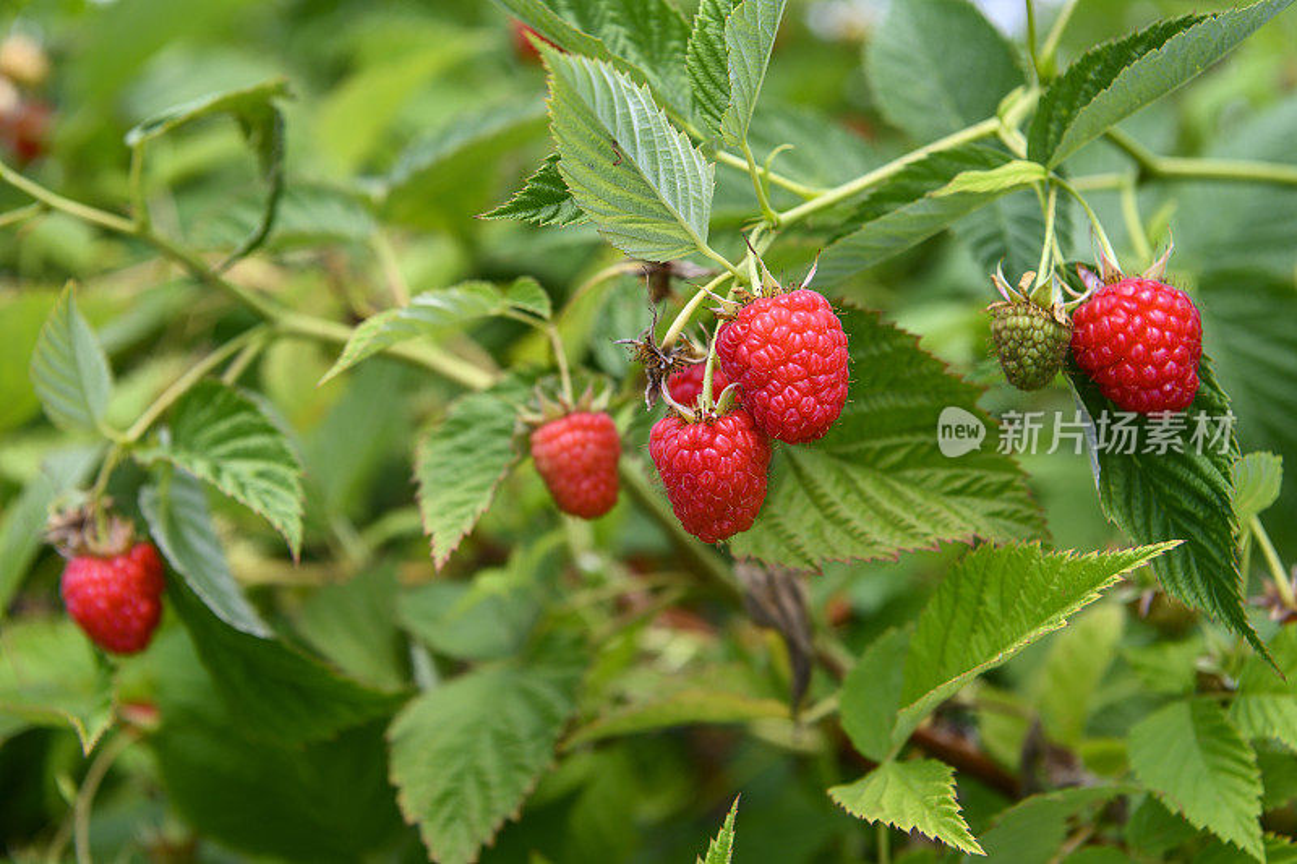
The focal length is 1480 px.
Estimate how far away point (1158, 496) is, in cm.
24.5
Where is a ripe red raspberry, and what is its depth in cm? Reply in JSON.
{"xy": [788, 363], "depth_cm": 22.2}
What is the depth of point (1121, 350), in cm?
23.3
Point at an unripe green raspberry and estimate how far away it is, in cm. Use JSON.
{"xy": [1030, 342], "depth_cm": 23.5}
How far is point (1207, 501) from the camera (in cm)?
24.0
